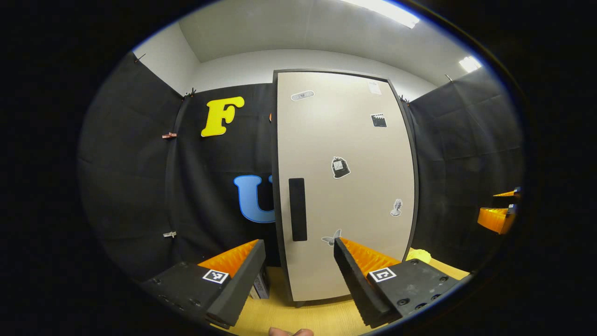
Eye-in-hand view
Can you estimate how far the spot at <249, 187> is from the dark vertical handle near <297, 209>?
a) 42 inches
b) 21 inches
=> b)
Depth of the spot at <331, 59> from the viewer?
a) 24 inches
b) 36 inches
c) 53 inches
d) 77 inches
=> b)
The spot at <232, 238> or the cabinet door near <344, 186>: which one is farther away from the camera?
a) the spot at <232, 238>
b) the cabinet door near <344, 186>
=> a)
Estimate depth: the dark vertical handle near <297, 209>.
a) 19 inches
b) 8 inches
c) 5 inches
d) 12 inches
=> d)
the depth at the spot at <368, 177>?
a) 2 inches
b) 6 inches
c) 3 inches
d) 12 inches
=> d)
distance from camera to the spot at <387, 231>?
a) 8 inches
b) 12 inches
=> b)
